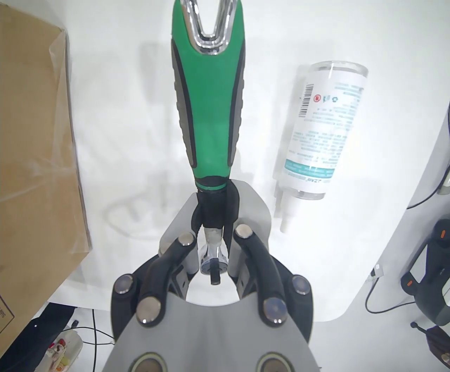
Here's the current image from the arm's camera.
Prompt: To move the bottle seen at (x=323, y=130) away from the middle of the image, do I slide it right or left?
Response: right

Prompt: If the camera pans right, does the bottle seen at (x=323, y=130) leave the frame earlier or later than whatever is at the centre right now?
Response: later

